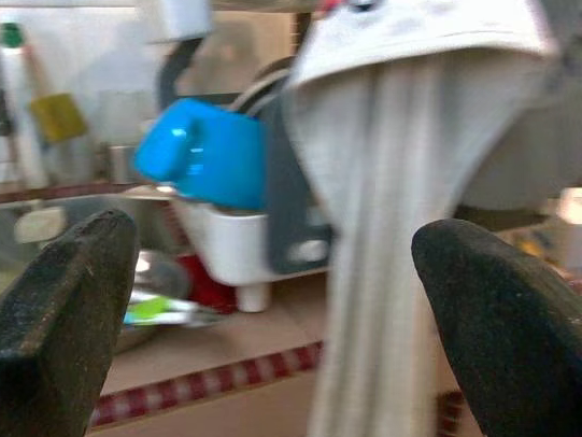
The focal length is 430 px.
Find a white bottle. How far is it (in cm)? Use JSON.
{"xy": [14, 53], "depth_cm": 61.6}
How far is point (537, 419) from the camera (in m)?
0.063
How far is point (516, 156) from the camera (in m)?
0.275
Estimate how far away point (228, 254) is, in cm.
31.1
